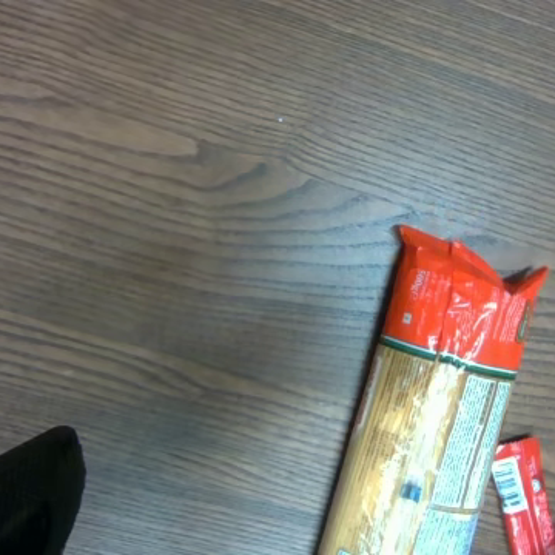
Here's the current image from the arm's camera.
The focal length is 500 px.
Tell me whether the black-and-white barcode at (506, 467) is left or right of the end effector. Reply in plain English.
Compared with the jaws, the black-and-white barcode at (506, 467) is off to the right.

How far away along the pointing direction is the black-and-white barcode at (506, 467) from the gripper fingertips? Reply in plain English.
For the fingertips to be even with the black-and-white barcode at (506, 467), the arm must advance 15.8 cm.

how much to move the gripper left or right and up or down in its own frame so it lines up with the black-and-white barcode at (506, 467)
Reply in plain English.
The in-plane displacement from the gripper axis to the black-and-white barcode at (506, 467) amounts to 10.6 cm to the right and 17.2 cm down.

